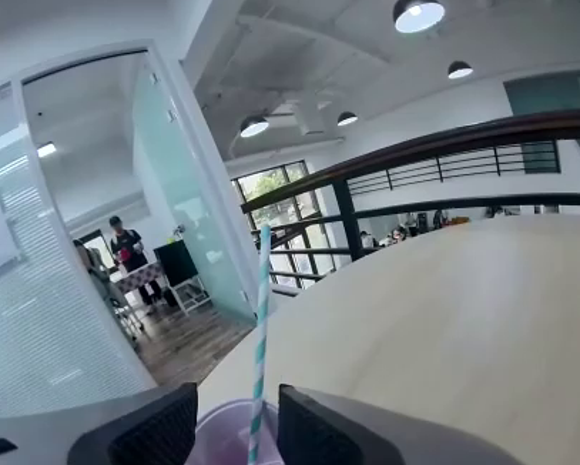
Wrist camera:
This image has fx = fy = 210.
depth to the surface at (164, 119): 1.30 m
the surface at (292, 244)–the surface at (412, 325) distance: 6.03 m
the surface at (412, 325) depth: 0.24 m
